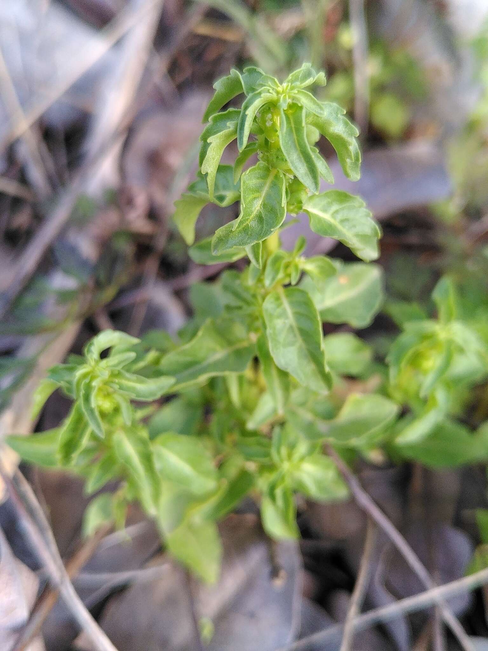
1. whats closer to the camera the spot at (250,397) or the green leaf at (296,336)
Use a full sentence.
In this photo, of the spot at (250,397) and the green leaf at (296,336), the one closer to the camera is the green leaf at (296,336).
2. whats closer to the camera the spot at (312,324) or the spot at (276,556)
Use a full sentence.
In this photo, of the spot at (312,324) and the spot at (276,556), the one closer to the camera is the spot at (312,324).
3. Where along the depth axis is the spot at (186,502), counting from the camera? Use a full sentence.
The distance between the lens and the spot at (186,502) is 0.193 metres.
4. How far is the spot at (186,502) located from the green leaf at (296,336)? Use a full sentence.
The straight-line distance between the spot at (186,502) and the green leaf at (296,336) is 0.075 metres.
5. Determine the distance from the spot at (276,556) to the spot at (250,397). Use a full sentence.
In the real scene, the spot at (276,556) and the spot at (250,397) are separated by 0.057 metres, point to point.
